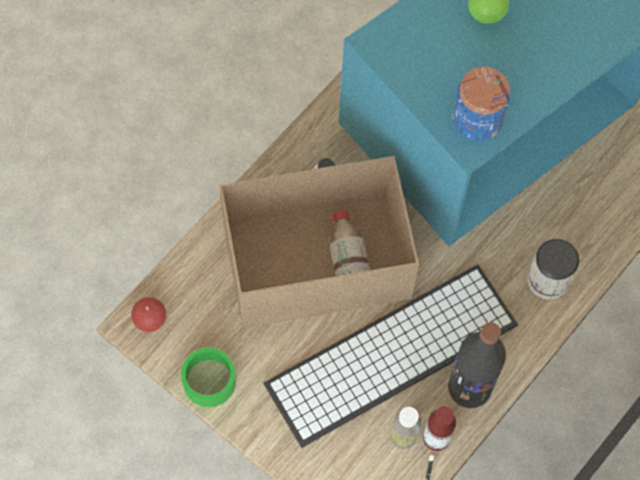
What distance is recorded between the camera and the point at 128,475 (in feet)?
11.078

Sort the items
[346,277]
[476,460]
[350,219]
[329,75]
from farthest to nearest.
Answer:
[329,75]
[476,460]
[350,219]
[346,277]

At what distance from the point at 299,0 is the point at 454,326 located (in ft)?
4.529

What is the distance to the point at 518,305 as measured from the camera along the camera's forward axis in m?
2.724

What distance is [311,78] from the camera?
3744 millimetres

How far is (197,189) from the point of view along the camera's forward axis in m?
3.630

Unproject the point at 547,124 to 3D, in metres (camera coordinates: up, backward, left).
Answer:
(0.211, -2.847, -0.416)

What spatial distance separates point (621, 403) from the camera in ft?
11.340

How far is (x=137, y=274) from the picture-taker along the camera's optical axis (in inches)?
139.74

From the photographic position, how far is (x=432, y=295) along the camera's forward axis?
8.903 feet

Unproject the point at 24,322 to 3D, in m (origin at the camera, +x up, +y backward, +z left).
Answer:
(-0.185, -3.502, 0.664)

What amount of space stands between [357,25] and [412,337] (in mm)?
1316

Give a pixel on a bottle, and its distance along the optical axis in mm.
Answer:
(405, 428), 2531 mm

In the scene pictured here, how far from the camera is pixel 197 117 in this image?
3.700 metres

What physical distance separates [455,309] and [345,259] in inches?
8.29

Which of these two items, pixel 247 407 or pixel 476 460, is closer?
pixel 247 407

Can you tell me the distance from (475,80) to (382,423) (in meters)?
0.617

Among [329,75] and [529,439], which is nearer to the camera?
[529,439]
